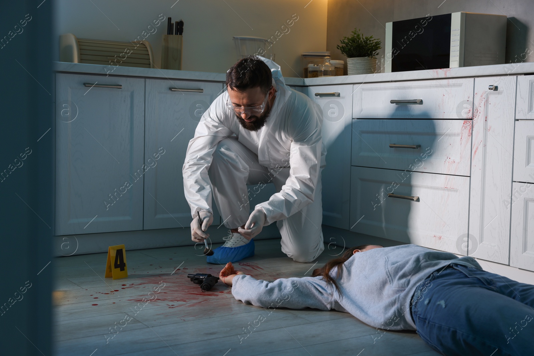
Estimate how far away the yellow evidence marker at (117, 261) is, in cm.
185.3
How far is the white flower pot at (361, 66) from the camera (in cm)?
261.9
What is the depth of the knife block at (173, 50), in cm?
263.9
